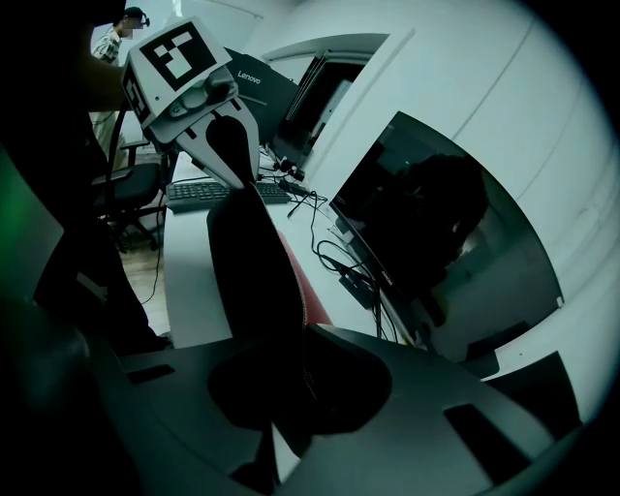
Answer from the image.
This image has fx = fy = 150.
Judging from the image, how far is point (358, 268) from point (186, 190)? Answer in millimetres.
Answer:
It's about 622 mm.
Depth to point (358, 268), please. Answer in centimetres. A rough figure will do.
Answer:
51 cm.
